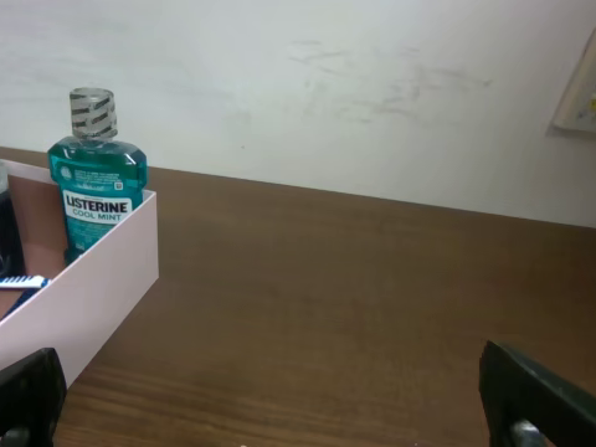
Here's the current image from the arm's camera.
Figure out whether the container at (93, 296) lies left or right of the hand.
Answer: Left
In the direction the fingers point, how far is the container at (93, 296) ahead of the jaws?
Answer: 164 mm
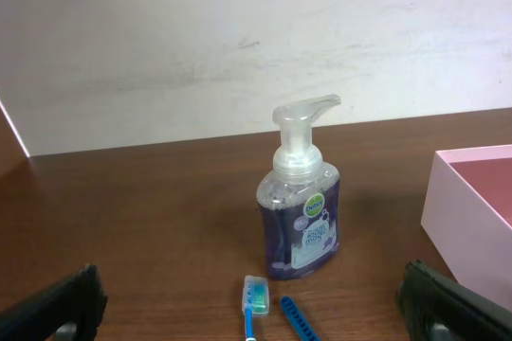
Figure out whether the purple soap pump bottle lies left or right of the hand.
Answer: Right
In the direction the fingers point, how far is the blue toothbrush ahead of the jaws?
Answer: 121 mm
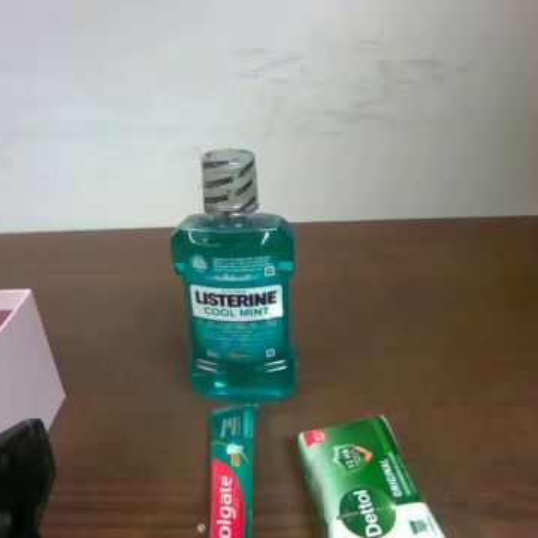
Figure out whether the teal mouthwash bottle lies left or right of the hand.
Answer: Left
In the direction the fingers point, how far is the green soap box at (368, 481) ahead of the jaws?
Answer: 112 mm
